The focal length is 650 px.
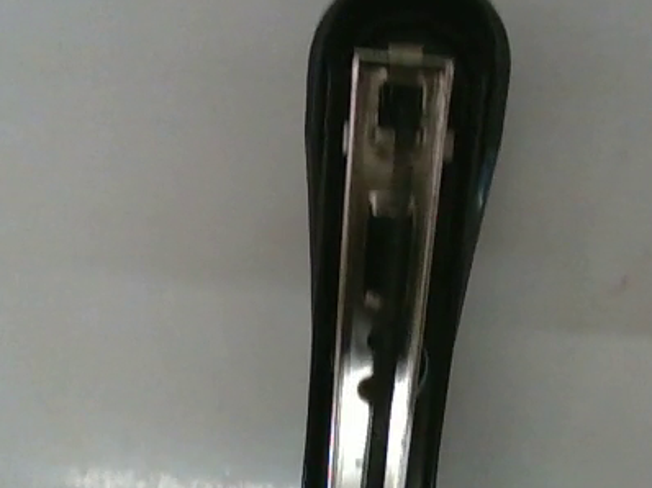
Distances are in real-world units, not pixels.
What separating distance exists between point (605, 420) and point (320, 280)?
66mm

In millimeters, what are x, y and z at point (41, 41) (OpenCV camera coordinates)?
(-52, -37, 122)

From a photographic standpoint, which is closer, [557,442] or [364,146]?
[364,146]

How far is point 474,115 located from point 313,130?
0.022m

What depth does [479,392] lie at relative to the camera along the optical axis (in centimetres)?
12.2

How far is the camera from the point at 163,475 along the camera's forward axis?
137mm

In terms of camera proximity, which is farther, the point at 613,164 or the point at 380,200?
the point at 613,164

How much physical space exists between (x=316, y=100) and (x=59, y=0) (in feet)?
0.198

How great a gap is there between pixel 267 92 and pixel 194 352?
0.053 metres

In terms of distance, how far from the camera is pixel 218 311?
127 mm

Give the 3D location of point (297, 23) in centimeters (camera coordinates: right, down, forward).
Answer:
(-0.5, -3.8, 11.4)

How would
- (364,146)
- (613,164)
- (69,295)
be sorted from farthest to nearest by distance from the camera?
(69,295), (613,164), (364,146)

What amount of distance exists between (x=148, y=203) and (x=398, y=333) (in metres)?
0.059

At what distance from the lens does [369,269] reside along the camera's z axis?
3.61 inches

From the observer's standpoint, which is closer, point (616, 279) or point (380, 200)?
point (380, 200)

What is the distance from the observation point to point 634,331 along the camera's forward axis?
11.6 cm

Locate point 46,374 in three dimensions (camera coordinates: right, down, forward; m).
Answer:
(-0.060, 0.028, 0.136)

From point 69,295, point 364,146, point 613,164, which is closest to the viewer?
point 364,146

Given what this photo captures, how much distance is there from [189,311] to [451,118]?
0.218 ft

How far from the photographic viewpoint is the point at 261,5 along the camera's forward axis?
11.5 cm

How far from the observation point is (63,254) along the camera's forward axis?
13.0 cm

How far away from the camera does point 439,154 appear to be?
0.291 ft

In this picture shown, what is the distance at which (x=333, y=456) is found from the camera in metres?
0.099
